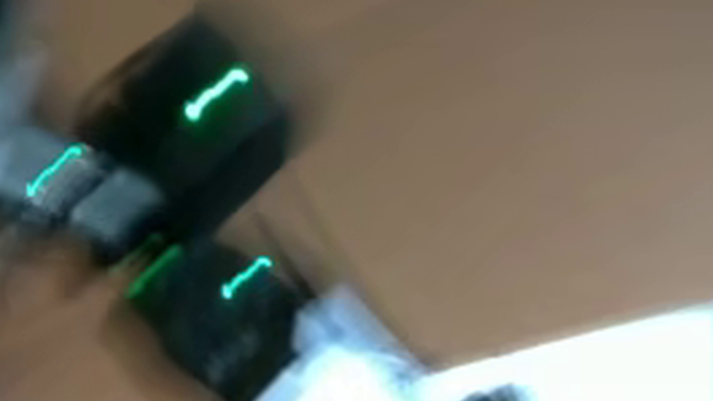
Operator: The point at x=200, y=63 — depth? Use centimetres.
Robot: ~32.1 cm.
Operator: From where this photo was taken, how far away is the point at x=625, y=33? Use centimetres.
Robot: ~92.5 cm.
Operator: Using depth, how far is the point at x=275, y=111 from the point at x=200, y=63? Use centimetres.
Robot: ~3.3 cm.
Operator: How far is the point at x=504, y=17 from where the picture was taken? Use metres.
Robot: ~0.943 m.
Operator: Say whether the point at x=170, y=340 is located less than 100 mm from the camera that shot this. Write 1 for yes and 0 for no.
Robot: 0
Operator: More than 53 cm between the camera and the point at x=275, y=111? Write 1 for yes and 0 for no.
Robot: 0
